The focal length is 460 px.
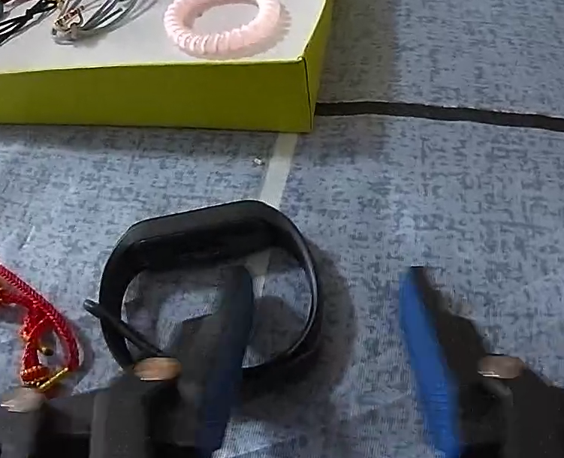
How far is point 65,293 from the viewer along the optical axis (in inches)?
5.54

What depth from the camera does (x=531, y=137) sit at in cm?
14.4

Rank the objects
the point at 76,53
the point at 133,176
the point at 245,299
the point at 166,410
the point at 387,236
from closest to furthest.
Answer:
the point at 166,410, the point at 245,299, the point at 387,236, the point at 133,176, the point at 76,53

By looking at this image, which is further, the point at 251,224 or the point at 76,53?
the point at 76,53

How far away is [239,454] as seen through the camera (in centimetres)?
11.1

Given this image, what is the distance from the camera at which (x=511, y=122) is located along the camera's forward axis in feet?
0.487

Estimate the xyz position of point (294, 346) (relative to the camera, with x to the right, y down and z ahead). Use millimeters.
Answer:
(3, 30, 116)

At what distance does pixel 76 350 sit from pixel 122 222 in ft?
0.152

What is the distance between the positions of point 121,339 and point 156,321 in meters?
0.013

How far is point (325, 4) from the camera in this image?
0.146m

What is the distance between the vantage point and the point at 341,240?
137 millimetres

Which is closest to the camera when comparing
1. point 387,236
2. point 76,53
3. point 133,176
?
point 387,236

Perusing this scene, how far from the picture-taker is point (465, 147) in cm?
14.6

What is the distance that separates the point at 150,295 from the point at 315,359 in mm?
53

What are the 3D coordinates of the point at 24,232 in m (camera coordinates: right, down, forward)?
(-0.097, 0.004, 0.155)

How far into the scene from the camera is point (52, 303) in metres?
0.140

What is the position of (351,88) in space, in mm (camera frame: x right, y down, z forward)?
(26, -52, 167)

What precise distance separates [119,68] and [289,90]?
0.058 metres

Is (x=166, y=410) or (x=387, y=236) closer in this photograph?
(x=166, y=410)

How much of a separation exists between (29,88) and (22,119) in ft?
0.083

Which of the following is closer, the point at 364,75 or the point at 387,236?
the point at 387,236

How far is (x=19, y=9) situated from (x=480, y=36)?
276mm

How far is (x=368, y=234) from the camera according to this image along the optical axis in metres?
0.137
